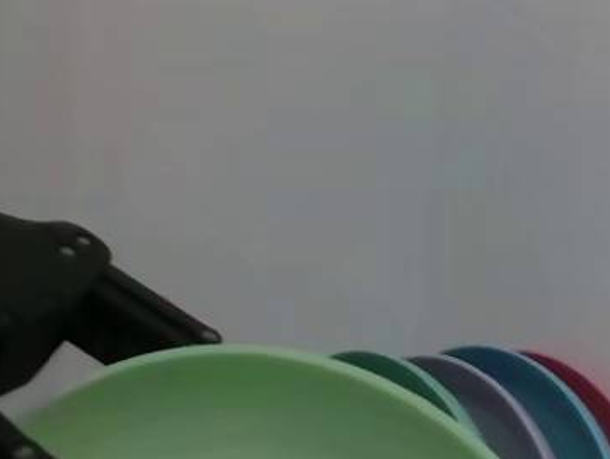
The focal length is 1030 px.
Give me the depth of pixel [442, 246].
~58.8 centimetres
Please tell me the depth of pixel [280, 118] as seen from the camera.
~70.3 centimetres
How much farther than pixel [529, 335] is pixel [225, 63] from the camera?
~22.3 centimetres
Pixel [225, 63] and pixel [442, 246]: distance?
~24.9 centimetres
For this image, is the camera closer to pixel [281, 7] or not, when compared with pixel [486, 45]?
no
